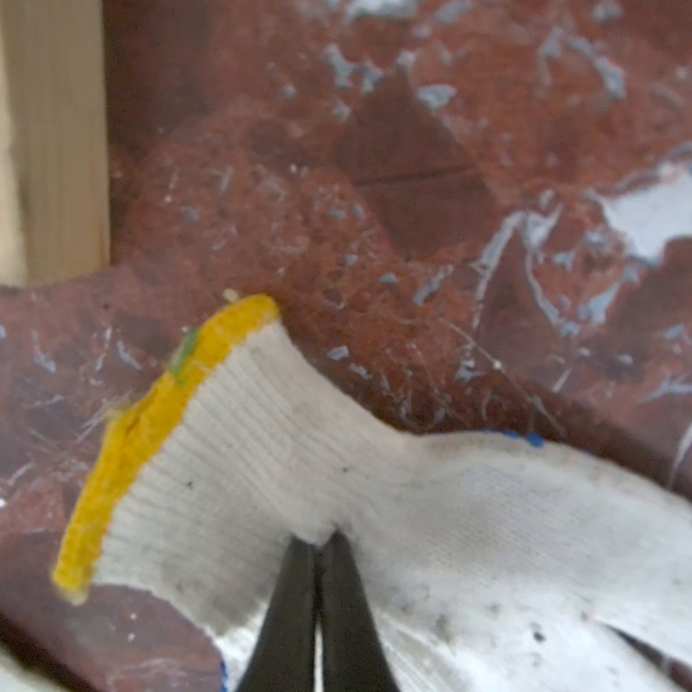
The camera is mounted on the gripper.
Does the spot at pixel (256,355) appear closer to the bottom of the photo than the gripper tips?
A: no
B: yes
A

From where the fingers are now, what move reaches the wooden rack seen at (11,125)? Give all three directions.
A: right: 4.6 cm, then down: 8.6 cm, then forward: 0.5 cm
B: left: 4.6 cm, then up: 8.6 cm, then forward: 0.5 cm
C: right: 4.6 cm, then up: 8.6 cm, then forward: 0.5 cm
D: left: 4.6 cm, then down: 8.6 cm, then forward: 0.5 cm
B

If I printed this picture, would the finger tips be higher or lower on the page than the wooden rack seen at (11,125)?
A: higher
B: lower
B

